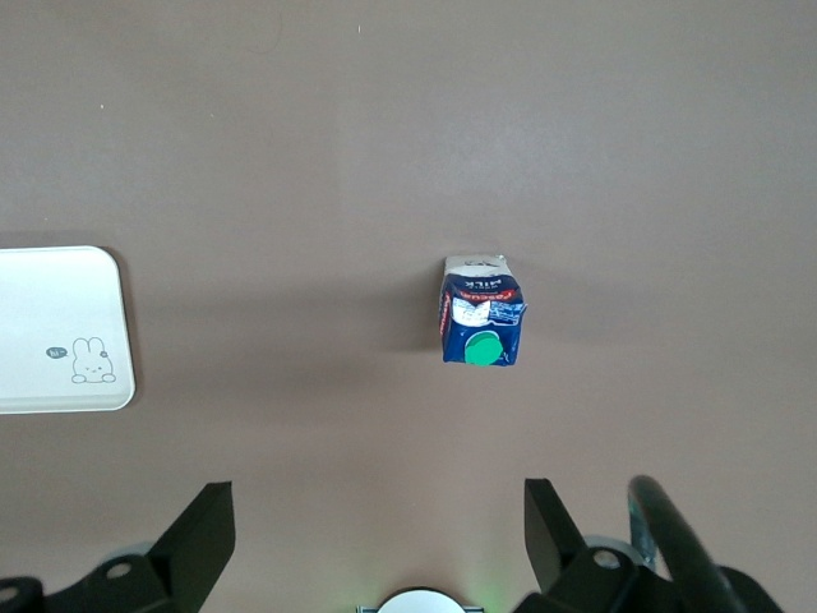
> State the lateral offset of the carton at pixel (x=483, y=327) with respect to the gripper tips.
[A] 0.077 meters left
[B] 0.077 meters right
B
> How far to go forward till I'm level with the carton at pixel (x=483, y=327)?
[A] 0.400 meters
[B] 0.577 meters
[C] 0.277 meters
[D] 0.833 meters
C
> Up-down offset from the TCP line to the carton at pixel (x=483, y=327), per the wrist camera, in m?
0.011 meters up
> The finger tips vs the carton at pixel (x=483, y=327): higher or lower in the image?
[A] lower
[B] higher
A
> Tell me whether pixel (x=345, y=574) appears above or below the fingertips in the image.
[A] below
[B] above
A
